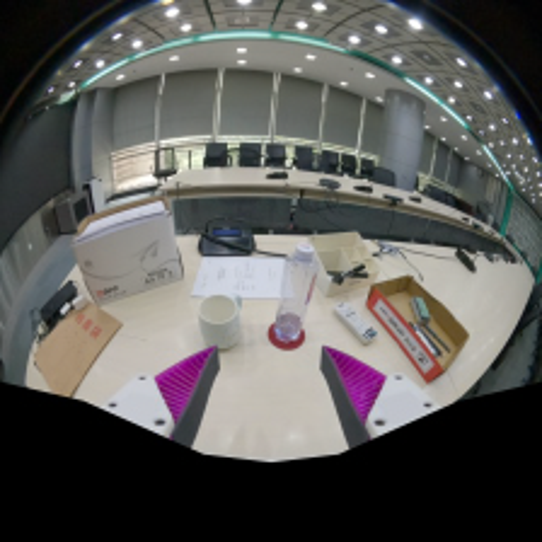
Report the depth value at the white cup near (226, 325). From the lens, the white cup near (226, 325) is about 39.0cm away.
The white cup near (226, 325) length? Tip to tip, the white cup near (226, 325) measures about 10.9cm.
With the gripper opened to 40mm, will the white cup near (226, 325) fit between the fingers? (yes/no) No.
